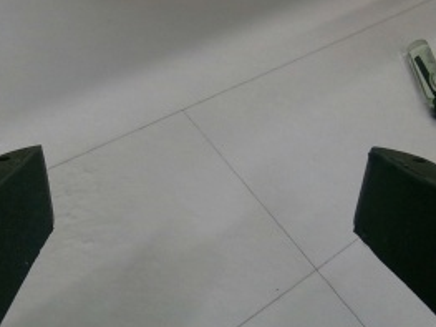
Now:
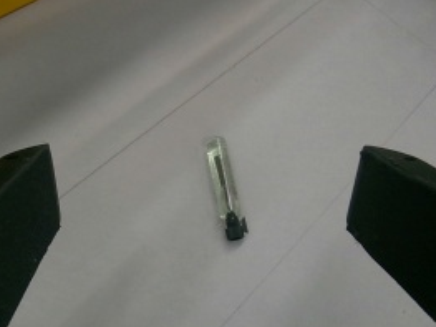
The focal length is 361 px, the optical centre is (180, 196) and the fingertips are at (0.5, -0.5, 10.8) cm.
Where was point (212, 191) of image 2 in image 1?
[414, 81]
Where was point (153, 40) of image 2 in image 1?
out of view
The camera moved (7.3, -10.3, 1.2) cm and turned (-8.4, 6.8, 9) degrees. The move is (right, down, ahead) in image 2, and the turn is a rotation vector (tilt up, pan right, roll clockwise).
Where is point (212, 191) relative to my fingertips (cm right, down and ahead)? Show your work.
Match in image 1: (414, 81)
Lens distortion: small
With the camera's turn undone = (414, 81) rotated by (8.4, -6.8, -9) degrees = (346, -3)
Parallax in y = -3 - 191 = -194 px
Pixels from centre = -3 - 196 = -199 px
Depth = (focal length · move down - pixels from centre · move ahead) / parallax = (361 · (-10.3) - (-199) · 1.2) / (-194) = (-3718.3 - (-238.8)) / (-194) = -3479.5 / (-194) = 17.9 cm
Right of the camera = (x - centre x) · depth / focal length = (212 - 180) · 17.9 / 361 = 1.6 cm
Down from the camera = (y - centre y) · depth / focal length = (191 - 196) · 17.9 / 361 = -0.2 cm
Offset = (right, down, depth) - fingertips = (1.6, -0.2, 17.9) - (0.5, -0.5, 10.8) = (1.1, 0.3, 7.1) cm
If I closed now, would that point be between the fingertips? no
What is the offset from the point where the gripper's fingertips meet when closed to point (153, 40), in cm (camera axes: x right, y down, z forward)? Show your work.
Match in image 1: out of view, so can't triangulate
Depth ≈ 21.0 cm
Right of the camera = (x - centre x) · depth / focal length = (153 - 180) · 21.0 / 361 = -1.6 cm
Down from the camera = (y - centre y) · depth / focal length = (40 - 196) · 21.0 / 361 = -9.1 cm
Offset = (right, down, depth) - fingertips = (-1.6, -9.1, 21.0) - (0.5, -0.5, 10.8) = (-2.1, -8.6, 10.2) cm
If I closed now, would that point be between the fingertips? no
